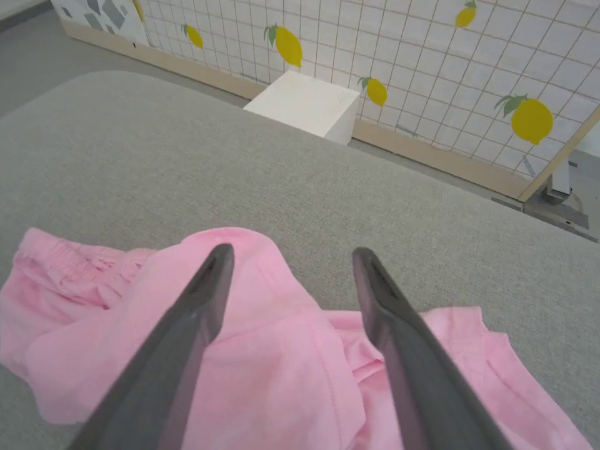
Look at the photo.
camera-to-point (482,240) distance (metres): 0.275
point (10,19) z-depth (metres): 1.338
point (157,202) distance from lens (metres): 0.276
